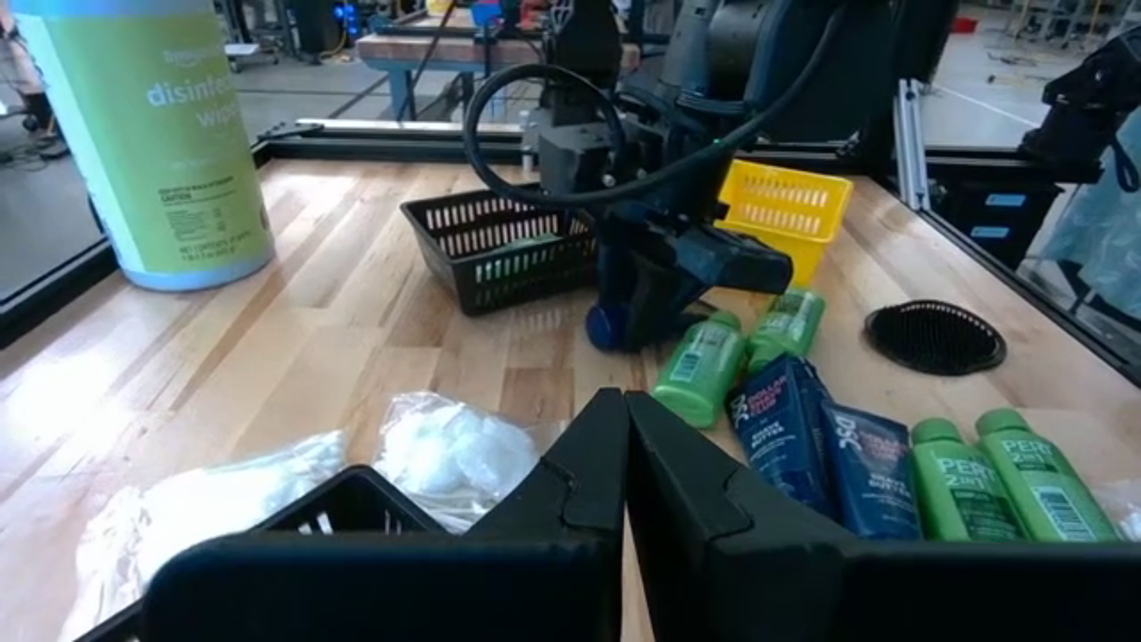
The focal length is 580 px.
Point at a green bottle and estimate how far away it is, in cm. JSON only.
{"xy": [965, 505], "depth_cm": 24.8}
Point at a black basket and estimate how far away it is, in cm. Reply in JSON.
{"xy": [466, 223], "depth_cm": 46.8}
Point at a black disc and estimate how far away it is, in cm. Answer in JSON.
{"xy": [929, 336], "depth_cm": 39.8}
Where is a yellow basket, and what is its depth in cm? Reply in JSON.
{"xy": [787, 202], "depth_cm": 53.3}
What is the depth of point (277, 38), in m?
4.808
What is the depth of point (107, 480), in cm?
27.8
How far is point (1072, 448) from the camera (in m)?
0.315
